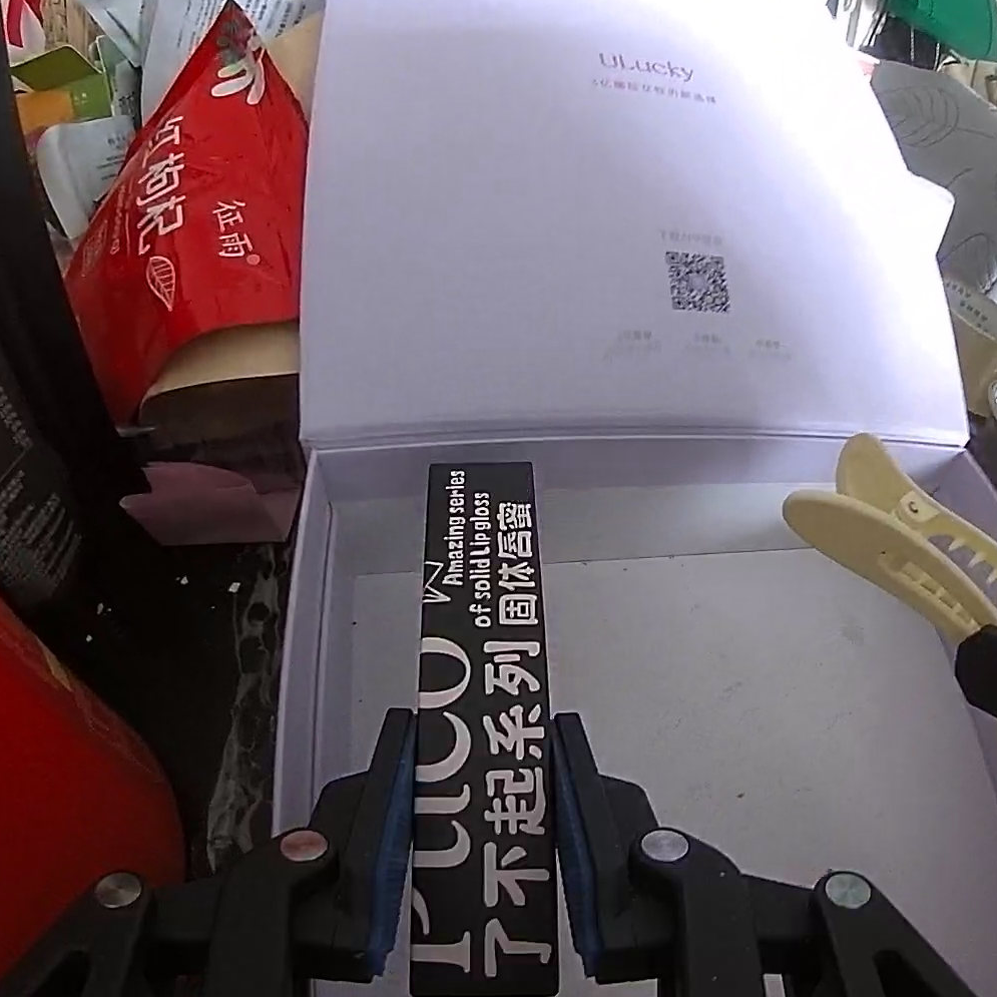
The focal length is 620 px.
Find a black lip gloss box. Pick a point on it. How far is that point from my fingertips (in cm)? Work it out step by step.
Where the fingertips would meet: at (474, 729), depth ≈ 13.1 cm
Black lip gloss box: at (481, 793), depth ≈ 10.4 cm
Forward = object depth - fingertip depth = 10.4 - 13.1 = -2.7 cm
Right of the fingertips ≈ 0.1 cm
Down from the fingertips ≈ 0.5 cm
Distance = √(forward² + right² + down²) = √((-2.7)² + 0.1² + 0.5²) = 2.7 cm
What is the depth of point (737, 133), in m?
0.156
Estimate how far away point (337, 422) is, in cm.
15.4
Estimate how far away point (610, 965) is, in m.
0.065
